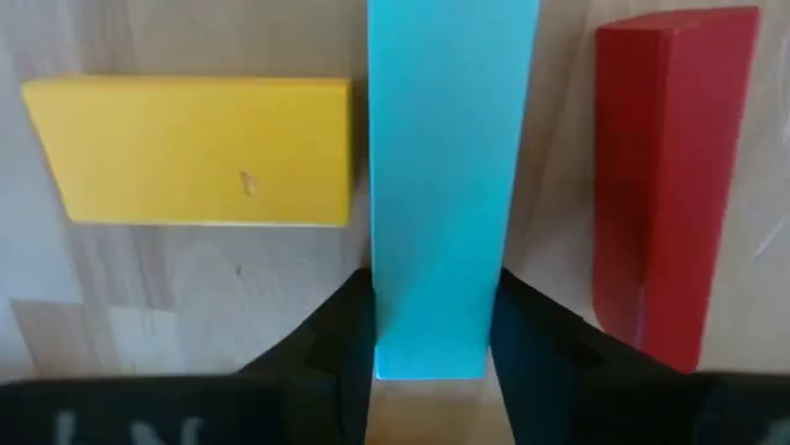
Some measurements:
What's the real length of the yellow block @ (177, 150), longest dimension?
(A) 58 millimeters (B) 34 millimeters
A
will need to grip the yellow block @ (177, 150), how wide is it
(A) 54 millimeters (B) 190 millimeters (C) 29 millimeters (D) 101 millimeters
C
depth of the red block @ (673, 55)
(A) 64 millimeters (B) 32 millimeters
A
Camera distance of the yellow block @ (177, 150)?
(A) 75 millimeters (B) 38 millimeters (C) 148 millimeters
A
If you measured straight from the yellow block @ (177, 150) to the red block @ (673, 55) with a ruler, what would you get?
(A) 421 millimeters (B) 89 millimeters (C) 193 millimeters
B
